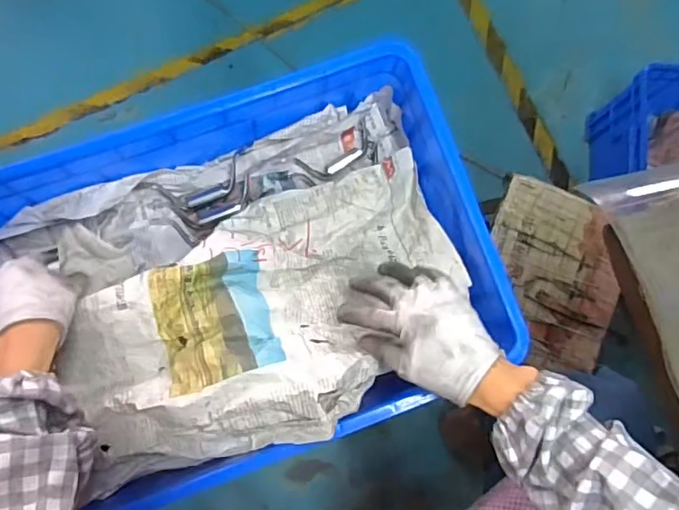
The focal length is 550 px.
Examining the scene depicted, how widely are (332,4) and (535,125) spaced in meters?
0.554

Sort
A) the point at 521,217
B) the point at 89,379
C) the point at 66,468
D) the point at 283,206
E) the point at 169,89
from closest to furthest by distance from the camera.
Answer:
1. the point at 66,468
2. the point at 89,379
3. the point at 283,206
4. the point at 521,217
5. the point at 169,89

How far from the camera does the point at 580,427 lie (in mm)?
406

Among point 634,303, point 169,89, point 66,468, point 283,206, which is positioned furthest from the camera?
point 169,89

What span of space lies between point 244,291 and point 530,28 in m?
1.195

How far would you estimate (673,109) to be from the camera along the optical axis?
4.245ft

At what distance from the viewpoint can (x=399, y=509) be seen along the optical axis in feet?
3.821

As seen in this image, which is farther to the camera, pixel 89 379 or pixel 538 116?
pixel 538 116

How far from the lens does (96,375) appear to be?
507mm

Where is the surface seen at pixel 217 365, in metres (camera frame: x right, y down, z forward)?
(-0.111, 0.100, 0.485)

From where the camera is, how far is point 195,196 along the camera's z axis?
631mm

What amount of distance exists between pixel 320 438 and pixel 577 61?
48.95 inches

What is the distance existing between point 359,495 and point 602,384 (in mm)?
697

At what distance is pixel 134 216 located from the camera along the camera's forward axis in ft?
2.045

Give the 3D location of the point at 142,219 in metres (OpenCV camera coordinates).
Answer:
(-0.226, -0.040, 0.623)

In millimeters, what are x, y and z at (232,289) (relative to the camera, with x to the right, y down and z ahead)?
(-106, 34, 535)

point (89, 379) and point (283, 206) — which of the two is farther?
point (283, 206)

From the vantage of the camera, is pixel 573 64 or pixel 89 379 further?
pixel 573 64

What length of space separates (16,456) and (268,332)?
0.750 feet

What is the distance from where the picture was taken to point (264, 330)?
0.515m

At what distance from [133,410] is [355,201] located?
0.306 metres

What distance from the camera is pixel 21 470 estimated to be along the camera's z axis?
358 mm

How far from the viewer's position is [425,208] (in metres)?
0.618
